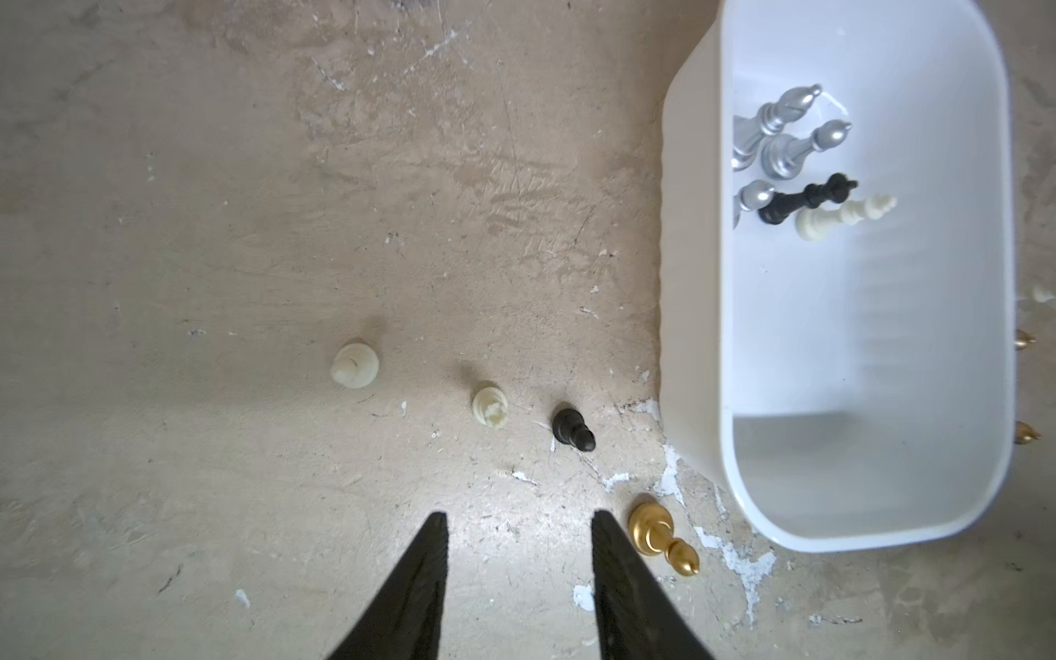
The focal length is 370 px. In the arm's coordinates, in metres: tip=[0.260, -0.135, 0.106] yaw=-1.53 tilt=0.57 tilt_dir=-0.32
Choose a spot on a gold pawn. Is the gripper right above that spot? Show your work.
Gold pawn: pixel (663, 538)
Spot straight below the gripper: (482, 441)
Error right in the picture: about 0.091 m
Error up in the picture: about -0.048 m
Picture right, in the arm's axes = (cos(yaw), sin(yaw)) = (cos(-1.53), sin(-1.53)) = (0.041, -0.999)
Picture up, in the arm's axes = (-sin(yaw), cos(yaw)) = (0.999, 0.041)
Move = error right * picture right + error up * picture up = 0.091 * (0.041, -0.999) + (-0.048) * (0.999, 0.041) = (-0.044, -0.093) m
Target = tip + move = (0.260, -0.135) + (-0.044, -0.093) = (0.216, -0.228) m
Length of the move = sqrt((-0.044)^2 + (-0.093)^2) = 0.103 m
Lined up (within 0.02 m)? 0.103 >= 0.02, so no
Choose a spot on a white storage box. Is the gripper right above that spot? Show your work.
White storage box: pixel (856, 372)
Spot straight below the gripper: (482, 441)
Error right in the picture: about 0.234 m
Error up in the picture: about 0.029 m
Picture right, in the arm's axes = (cos(yaw), sin(yaw)) = (cos(-1.53), sin(-1.53)) = (0.041, -0.999)
Picture up, in the arm's axes = (-sin(yaw), cos(yaw)) = (0.999, 0.041)
Move = error right * picture right + error up * picture up = 0.234 * (0.041, -0.999) + 0.029 * (0.999, 0.041) = (0.039, -0.233) m
Target = tip + move = (0.260, -0.135) + (0.039, -0.233) = (0.299, -0.368) m
Length of the move = sqrt(0.039^2 + (-0.233)^2) = 0.236 m
Lined up (within 0.02 m)? 0.236 >= 0.02, so no
